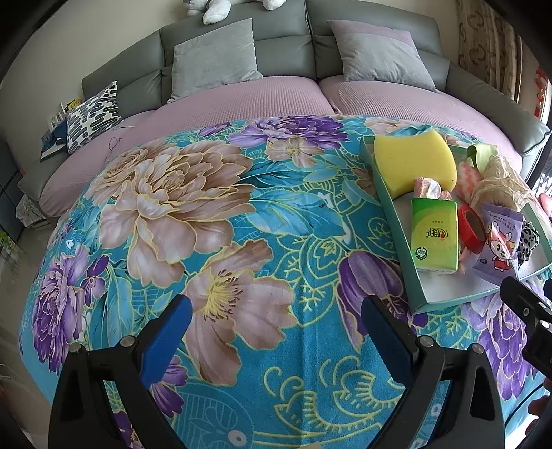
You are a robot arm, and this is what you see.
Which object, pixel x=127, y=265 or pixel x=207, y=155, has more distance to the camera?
Pixel x=207, y=155 sits farther back.
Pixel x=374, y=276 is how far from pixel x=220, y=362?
Somewhere around 6 in.
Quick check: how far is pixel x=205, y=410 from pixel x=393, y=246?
I'd say 9 in.
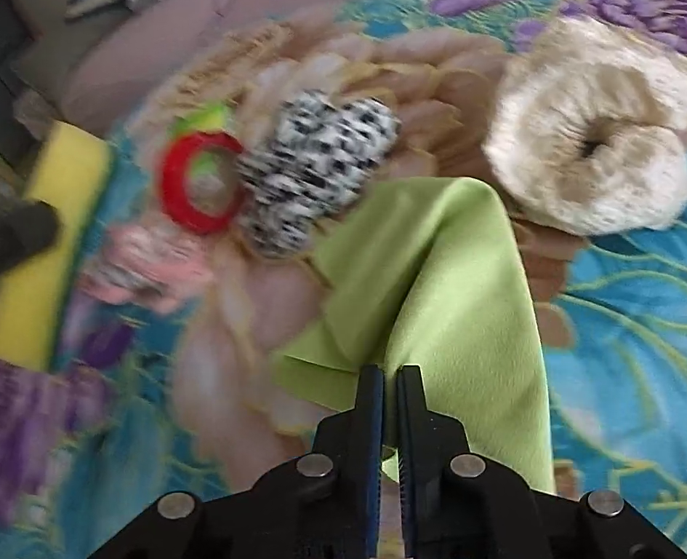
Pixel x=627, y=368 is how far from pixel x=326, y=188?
Somewhere around 5 in.
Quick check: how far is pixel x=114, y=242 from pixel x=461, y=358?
I'd say 7 in.
